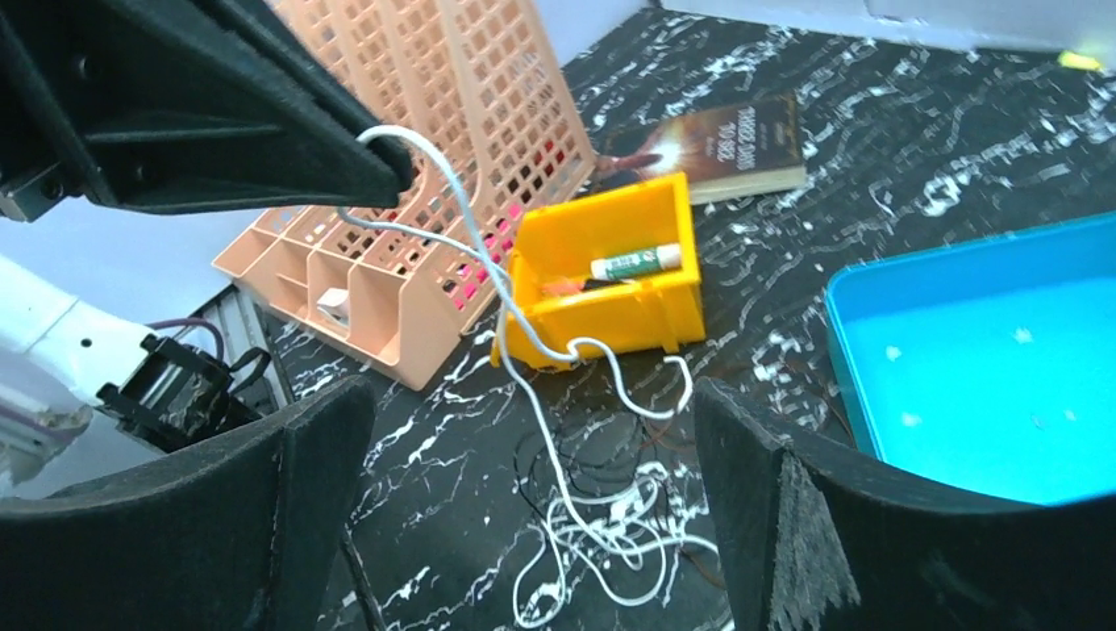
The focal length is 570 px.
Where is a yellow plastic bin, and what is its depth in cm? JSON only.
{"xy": [641, 314], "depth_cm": 41.0}
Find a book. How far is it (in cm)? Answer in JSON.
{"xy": [733, 145], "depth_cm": 55.6}
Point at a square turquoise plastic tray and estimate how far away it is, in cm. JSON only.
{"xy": [974, 322], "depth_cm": 36.6}
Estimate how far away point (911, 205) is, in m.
0.45
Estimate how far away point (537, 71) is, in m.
0.54
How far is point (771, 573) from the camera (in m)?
0.10
